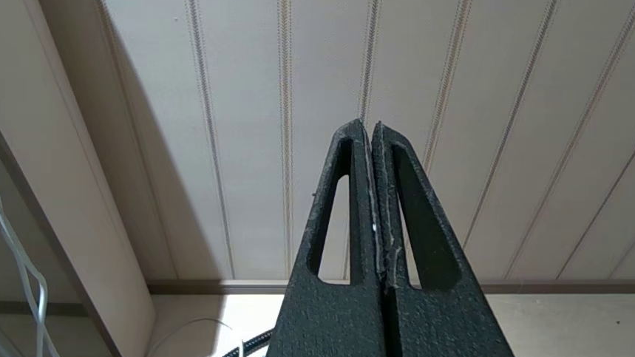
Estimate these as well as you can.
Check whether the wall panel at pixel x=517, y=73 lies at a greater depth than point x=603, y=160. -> No
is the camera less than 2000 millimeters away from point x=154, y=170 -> Yes
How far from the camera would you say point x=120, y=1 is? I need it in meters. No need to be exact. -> 0.63 meters
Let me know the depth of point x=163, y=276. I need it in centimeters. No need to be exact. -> 109 centimeters
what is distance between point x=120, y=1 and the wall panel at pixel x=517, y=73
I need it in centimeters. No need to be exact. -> 56 centimeters
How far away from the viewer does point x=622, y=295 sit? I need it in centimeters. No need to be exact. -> 100 centimeters
